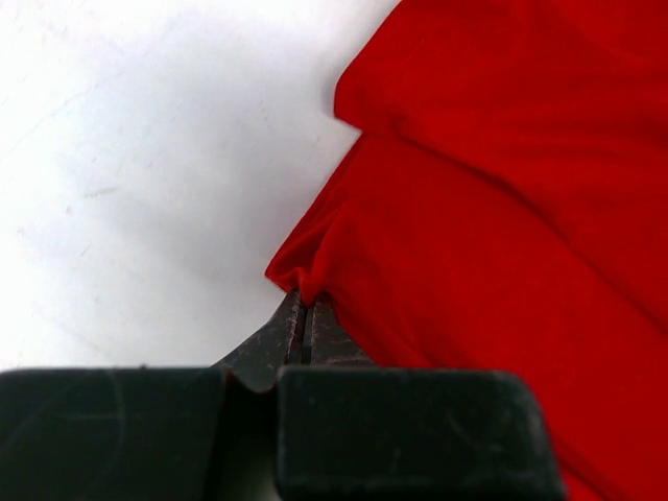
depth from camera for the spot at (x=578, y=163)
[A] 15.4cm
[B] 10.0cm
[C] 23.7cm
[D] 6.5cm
A
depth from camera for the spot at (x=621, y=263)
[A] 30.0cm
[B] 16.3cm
B
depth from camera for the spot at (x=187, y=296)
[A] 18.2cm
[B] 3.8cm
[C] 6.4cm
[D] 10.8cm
A
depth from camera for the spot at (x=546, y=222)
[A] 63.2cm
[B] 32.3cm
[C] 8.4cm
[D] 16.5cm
D
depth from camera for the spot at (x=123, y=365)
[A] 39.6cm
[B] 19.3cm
B
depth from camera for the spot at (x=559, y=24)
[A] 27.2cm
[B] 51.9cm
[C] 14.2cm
C
